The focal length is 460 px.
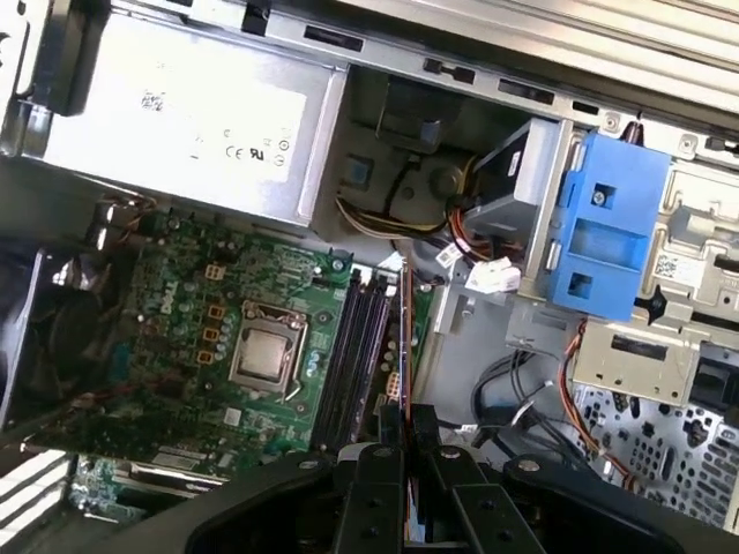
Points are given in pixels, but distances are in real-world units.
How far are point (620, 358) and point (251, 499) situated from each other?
0.198 metres

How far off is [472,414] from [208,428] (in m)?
0.215

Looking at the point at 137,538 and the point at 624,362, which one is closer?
the point at 137,538

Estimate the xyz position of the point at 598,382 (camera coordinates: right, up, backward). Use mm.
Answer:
(113, -50, -224)

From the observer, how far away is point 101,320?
0.941ft

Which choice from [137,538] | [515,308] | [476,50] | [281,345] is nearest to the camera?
[137,538]

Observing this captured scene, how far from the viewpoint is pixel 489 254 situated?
1.157 ft

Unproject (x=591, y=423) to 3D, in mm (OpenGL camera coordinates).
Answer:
(182, -116, -372)

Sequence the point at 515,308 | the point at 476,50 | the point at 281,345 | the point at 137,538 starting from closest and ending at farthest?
the point at 137,538 < the point at 476,50 < the point at 515,308 < the point at 281,345

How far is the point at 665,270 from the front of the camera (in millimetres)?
223

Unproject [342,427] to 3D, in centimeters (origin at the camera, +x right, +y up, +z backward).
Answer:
(-2.2, -11.5, -35.9)

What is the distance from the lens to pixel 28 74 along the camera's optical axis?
199 mm

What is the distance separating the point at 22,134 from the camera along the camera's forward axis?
208 mm

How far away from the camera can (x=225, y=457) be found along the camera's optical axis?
0.320 meters

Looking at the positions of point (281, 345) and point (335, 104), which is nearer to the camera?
point (335, 104)

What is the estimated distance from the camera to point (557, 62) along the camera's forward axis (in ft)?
0.672

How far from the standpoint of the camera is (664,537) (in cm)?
7.8

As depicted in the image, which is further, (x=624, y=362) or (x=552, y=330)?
(x=552, y=330)

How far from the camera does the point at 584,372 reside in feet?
0.732

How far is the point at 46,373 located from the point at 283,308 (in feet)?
0.522

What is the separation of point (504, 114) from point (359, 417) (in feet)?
0.792

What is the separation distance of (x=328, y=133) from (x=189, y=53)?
7.5 centimetres

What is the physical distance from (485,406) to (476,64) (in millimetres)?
276
